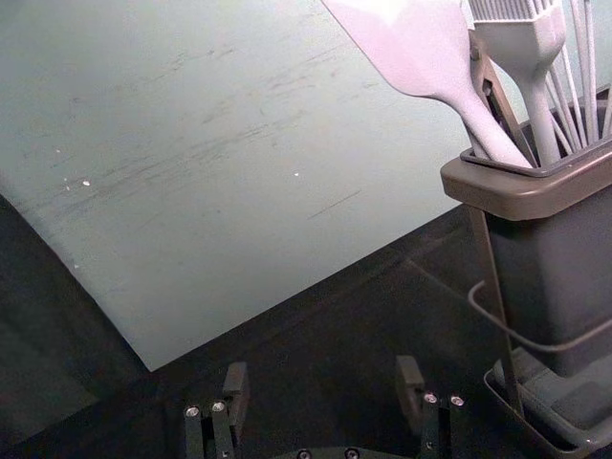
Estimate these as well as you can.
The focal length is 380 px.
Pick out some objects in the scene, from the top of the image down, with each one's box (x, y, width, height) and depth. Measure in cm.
1. white basting brush: [470, 0, 96, 165]; 14.8 cm
2. black utensil holder: [441, 139, 171, 237]; 17.7 cm

